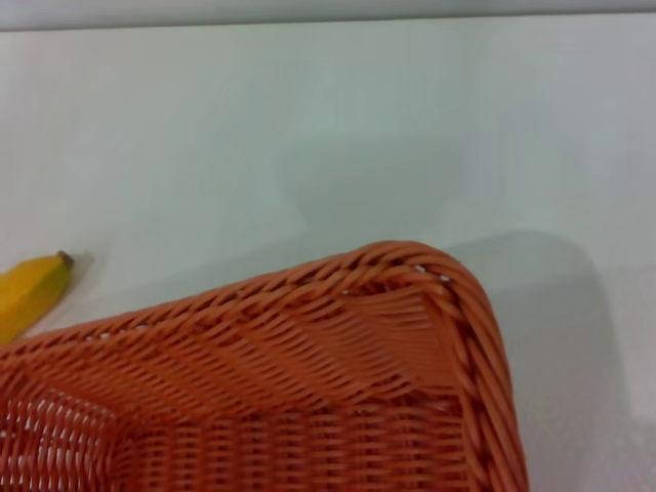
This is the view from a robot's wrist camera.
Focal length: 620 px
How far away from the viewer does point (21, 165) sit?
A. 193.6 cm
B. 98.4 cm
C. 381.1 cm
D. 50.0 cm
D. 50.0 cm
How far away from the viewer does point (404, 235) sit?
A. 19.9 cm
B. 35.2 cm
B. 35.2 cm
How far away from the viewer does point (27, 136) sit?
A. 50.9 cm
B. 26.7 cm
A. 50.9 cm
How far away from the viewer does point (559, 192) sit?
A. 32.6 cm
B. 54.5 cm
A. 32.6 cm
